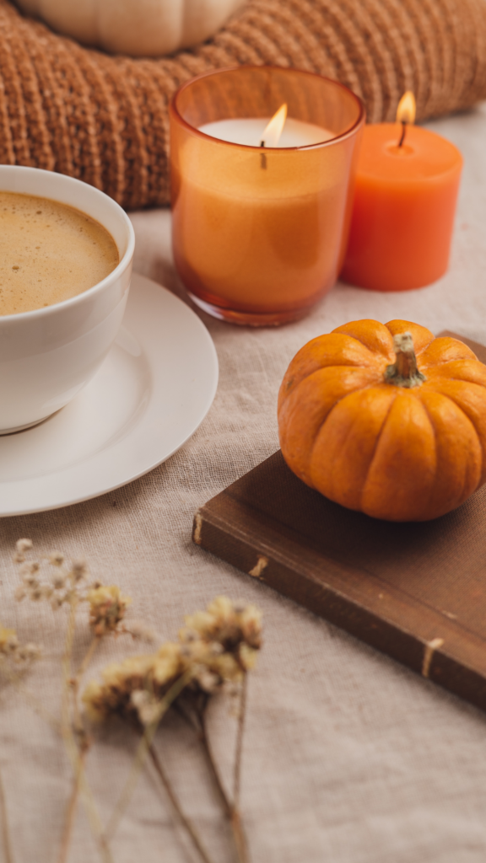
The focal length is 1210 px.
From where this photo was taken, how far away is the orange pillar candle at 402,208?
0.520 meters
Estimate the actual length of the orange glass candle holder at 263,193.
0.105 meters
Which sits in front relative to the camera, the dried flower at 188,656 or the orange glass candle holder at 263,193?
the dried flower
How wide does the orange glass candle holder at 263,193 measure?
0.073 meters
